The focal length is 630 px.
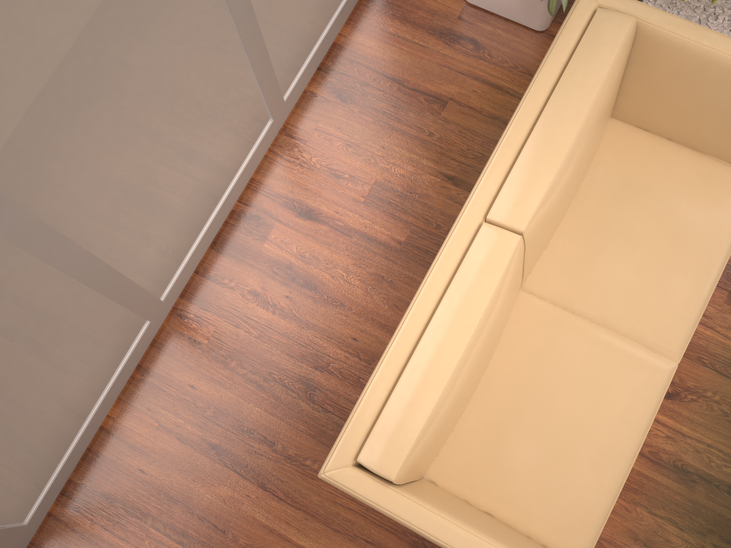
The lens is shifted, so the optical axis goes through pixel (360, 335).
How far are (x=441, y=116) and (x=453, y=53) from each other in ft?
1.05

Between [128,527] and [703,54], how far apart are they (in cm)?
267

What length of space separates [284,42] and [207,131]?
54 cm

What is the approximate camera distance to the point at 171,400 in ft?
8.70

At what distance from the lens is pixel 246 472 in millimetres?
2568

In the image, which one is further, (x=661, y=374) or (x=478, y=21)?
(x=478, y=21)

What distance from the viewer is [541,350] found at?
7.13 feet

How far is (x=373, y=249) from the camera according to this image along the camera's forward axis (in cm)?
272

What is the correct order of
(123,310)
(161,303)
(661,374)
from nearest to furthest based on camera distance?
(661,374) < (123,310) < (161,303)

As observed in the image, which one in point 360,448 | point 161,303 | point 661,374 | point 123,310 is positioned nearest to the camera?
point 360,448

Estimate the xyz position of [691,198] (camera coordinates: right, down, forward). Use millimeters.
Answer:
(1170, -486, 2229)

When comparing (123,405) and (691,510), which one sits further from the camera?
(123,405)

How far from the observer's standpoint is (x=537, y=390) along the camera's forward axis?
2.14m

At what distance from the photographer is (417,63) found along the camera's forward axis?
289 cm

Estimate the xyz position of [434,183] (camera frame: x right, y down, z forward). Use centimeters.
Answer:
(32, -67, 277)

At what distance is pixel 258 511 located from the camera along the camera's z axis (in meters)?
2.53

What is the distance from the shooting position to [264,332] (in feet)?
8.80

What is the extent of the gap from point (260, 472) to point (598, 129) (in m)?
1.77

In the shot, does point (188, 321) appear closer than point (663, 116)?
No

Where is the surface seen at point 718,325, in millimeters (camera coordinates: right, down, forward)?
(1447, -38, 2550)

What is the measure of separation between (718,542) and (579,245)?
1.26 metres

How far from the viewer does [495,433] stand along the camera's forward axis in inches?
83.6

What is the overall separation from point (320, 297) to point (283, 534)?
0.99 m
